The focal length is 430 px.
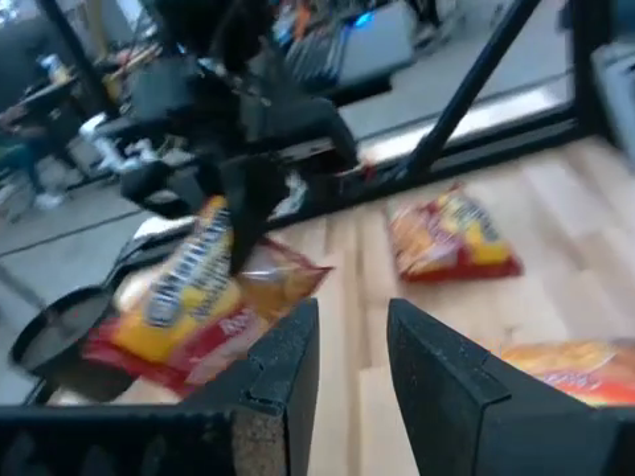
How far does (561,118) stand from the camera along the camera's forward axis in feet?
1.864

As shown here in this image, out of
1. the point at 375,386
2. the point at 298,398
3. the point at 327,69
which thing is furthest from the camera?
the point at 327,69

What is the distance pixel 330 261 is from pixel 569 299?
26.6 centimetres

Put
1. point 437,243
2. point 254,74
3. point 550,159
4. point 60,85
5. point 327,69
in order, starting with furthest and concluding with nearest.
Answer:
1. point 60,85
2. point 327,69
3. point 550,159
4. point 437,243
5. point 254,74

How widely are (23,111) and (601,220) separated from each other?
4.630 meters

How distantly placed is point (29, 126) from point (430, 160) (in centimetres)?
452.1

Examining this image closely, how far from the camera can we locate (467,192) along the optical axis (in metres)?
0.545

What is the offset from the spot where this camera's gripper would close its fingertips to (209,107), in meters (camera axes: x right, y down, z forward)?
(-0.079, -0.104, 0.166)

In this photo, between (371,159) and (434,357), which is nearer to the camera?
(434,357)

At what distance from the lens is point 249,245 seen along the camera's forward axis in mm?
277

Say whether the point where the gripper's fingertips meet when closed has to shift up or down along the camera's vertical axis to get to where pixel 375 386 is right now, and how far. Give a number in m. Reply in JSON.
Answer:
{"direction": "down", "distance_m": 0.110}

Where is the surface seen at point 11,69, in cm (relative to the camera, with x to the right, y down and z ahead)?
(-269.1, -148.0, 371.7)

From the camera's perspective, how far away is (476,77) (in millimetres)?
510

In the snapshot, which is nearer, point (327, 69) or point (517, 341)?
point (517, 341)

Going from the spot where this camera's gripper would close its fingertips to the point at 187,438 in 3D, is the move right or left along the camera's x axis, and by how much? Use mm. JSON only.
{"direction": "left", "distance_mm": 20}

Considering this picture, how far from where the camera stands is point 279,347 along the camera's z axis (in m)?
0.077

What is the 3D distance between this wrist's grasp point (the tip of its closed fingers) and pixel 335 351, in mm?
327

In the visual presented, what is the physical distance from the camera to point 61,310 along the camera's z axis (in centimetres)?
50.2

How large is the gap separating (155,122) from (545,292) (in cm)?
34.9

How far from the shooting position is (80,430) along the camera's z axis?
3.5cm

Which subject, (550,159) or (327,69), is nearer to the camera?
(550,159)

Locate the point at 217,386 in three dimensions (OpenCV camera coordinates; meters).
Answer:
(-0.015, 0.022, 0.063)

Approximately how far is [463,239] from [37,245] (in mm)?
4047

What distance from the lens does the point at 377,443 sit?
1.087 ft

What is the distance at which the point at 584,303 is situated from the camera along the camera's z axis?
1.181 feet

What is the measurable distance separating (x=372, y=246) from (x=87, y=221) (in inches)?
145.00

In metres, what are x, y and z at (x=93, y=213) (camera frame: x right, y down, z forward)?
(-1.958, -0.213, 3.709)
